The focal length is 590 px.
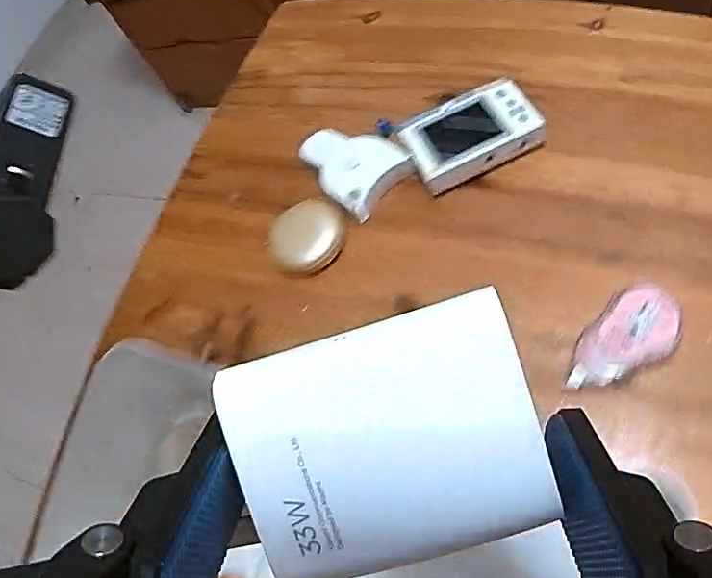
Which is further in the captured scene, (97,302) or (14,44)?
(14,44)

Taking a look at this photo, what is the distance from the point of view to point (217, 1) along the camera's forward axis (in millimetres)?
1100

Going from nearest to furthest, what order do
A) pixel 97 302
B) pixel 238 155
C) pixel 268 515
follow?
pixel 268 515 < pixel 238 155 < pixel 97 302

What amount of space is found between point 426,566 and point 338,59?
0.394 m

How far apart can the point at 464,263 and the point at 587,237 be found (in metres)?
0.078

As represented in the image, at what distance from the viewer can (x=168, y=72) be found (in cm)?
138.9

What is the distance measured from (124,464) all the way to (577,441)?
0.999 feet

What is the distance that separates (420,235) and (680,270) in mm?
164

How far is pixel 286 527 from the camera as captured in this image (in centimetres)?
9.4

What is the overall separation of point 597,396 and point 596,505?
0.236m

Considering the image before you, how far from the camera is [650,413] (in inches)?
11.23

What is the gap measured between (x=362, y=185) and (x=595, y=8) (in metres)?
0.252

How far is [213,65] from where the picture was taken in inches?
51.81

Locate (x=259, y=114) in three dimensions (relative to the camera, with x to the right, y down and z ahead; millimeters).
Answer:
(-82, -144, 475)

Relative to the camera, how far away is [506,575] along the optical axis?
0.895ft

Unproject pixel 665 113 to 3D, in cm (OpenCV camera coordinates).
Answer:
(21.3, -12.1, 35.8)

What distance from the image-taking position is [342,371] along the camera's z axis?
0.321 ft

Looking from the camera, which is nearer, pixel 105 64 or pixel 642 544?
pixel 642 544

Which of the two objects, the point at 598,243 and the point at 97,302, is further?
the point at 97,302

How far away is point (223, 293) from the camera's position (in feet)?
1.336

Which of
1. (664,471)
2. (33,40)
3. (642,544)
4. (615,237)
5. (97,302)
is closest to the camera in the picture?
(642,544)

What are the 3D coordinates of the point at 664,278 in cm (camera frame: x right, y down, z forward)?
(17.9, -0.5, 31.3)

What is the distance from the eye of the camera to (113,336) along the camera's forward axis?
424 millimetres
